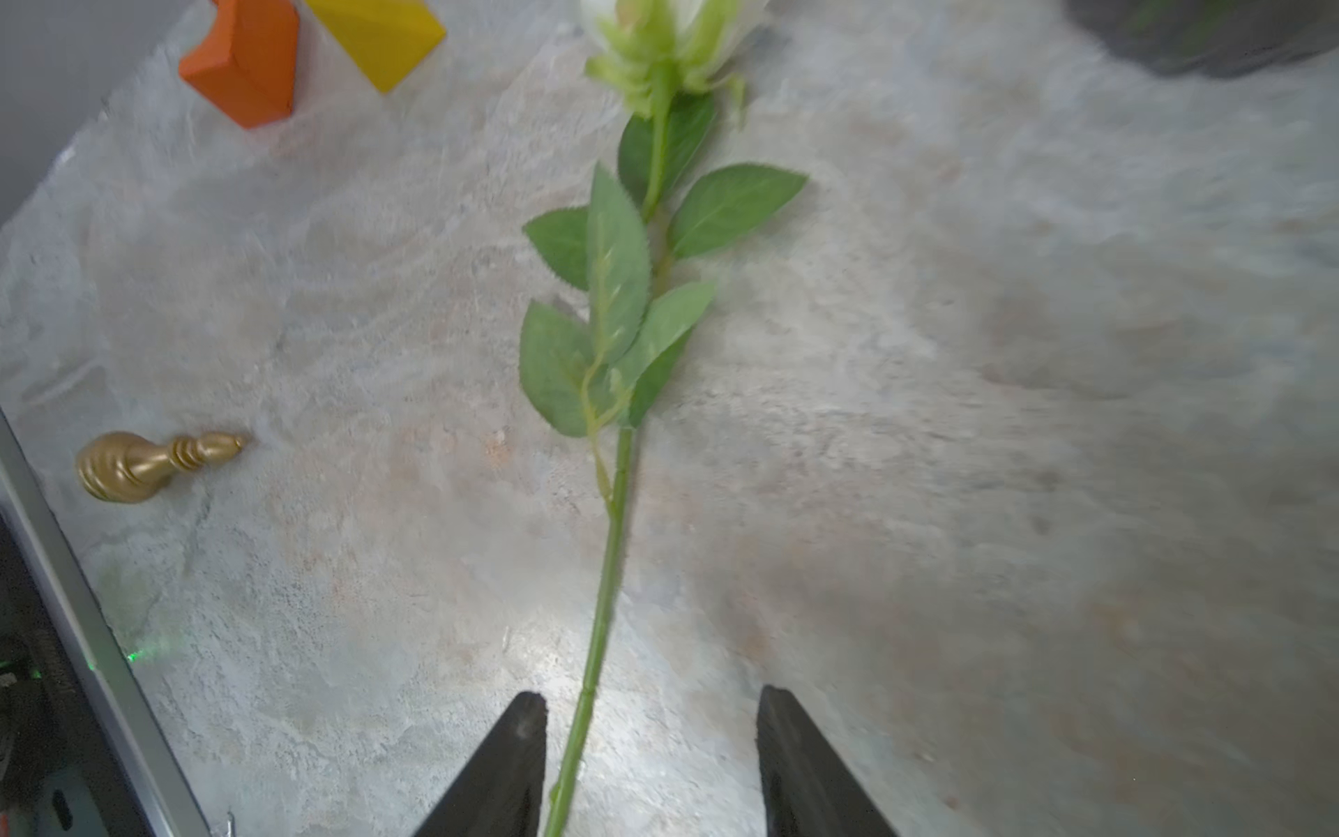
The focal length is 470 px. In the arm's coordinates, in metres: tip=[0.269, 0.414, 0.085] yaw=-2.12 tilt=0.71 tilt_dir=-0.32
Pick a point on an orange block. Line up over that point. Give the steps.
Orange block: pixel (239, 65)
Where the gripper would land: (698, 636)
Gap right in the picture ≈ -0.222 m
Gap up in the picture ≈ 0.245 m
Picture right, in the arm's axes = (cos(yaw), sin(yaw)) = (cos(-2.12), sin(-2.12)) = (-0.522, -0.853)
Picture up, in the arm's axes = (-sin(yaw), cos(yaw)) = (0.853, -0.522)
Move = gap right × picture right + gap up × picture up = -0.222 × (-0.522, -0.853) + 0.245 × (0.853, -0.522) = (0.325, 0.061) m
New position = tip + move = (0.269, 0.414) + (0.325, 0.061) = (0.594, 0.475) m
Distance to move = √(0.325² + 0.061²) = 0.331 m
Lined up already (within 0.02 m)? 0.331 ≥ 0.02, so no
